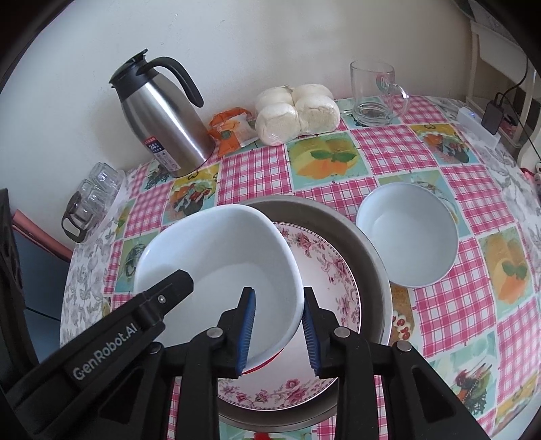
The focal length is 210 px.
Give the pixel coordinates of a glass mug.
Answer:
[373,92]

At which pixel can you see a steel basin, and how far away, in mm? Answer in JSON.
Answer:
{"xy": [362, 239], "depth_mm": 172}

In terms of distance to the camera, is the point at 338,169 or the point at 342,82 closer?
the point at 338,169

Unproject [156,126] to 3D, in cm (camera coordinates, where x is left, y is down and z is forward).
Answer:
(21.2, -20.1, 28.9)

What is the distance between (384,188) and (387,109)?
0.212 metres

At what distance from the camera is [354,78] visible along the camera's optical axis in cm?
25.8

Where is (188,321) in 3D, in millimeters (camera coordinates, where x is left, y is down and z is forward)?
(66, 64, 142)

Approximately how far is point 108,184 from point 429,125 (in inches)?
31.94

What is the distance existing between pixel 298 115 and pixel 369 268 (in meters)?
0.268

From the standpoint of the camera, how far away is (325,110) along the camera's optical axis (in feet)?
0.932

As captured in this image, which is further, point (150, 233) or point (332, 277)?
point (150, 233)

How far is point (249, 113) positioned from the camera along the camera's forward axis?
1.277ft

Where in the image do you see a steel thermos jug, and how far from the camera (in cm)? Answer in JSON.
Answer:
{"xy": [158, 114], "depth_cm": 27.8}

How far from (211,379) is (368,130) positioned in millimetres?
405

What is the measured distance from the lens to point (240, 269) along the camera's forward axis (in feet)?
0.506

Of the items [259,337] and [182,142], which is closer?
[259,337]

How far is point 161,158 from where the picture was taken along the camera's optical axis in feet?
1.153

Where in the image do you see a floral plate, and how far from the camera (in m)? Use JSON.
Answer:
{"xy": [324, 264], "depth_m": 0.191}

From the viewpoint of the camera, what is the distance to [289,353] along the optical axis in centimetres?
17.2

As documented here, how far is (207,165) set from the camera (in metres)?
0.390

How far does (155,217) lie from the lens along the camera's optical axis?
363 millimetres

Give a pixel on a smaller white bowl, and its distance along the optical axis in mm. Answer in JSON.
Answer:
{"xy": [407, 235], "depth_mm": 196}

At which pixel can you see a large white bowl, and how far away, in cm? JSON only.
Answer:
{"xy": [216, 264], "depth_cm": 15.9}
